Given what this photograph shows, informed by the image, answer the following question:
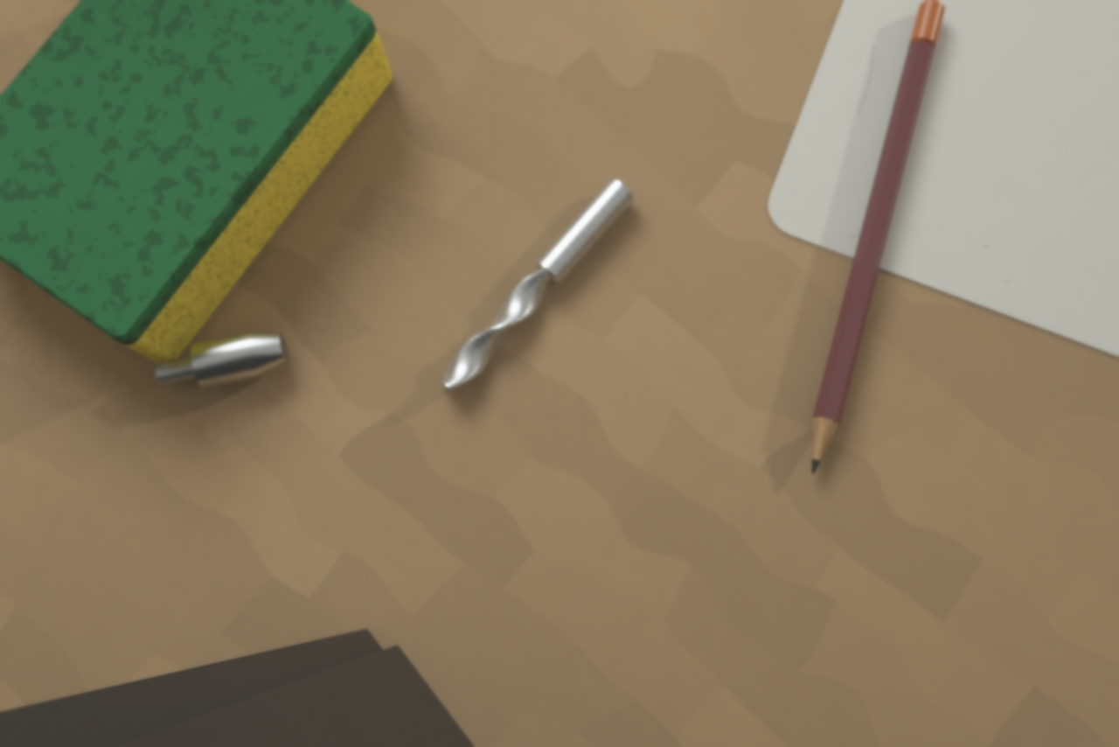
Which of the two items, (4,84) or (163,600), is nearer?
(163,600)

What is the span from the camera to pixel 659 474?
259 millimetres

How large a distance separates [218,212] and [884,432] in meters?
0.173

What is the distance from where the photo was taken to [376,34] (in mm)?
259

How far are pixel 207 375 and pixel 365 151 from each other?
0.242 ft

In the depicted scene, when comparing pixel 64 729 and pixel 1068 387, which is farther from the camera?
pixel 1068 387

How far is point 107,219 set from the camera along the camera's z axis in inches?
9.52

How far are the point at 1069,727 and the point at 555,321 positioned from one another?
0.525ft

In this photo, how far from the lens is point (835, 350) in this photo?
0.259m

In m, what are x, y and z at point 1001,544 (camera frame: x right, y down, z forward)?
(0.110, 0.043, 0.254)

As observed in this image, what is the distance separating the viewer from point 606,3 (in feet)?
0.936

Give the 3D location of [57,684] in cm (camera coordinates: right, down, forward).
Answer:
(-12.3, 7.6, 25.0)

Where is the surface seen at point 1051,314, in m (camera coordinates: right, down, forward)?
(0.128, -0.015, 0.265)

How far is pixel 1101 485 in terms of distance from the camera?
0.843 ft

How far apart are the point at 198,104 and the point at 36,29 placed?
7.6 centimetres

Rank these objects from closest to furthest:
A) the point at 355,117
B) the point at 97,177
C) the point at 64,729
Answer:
the point at 64,729 < the point at 97,177 < the point at 355,117

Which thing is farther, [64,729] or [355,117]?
[355,117]

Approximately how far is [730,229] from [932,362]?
0.205 ft

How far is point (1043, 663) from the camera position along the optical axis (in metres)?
0.248

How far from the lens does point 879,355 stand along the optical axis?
26.4 centimetres

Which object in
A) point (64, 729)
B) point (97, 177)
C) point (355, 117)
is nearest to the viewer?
point (64, 729)

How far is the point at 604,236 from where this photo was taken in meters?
0.271
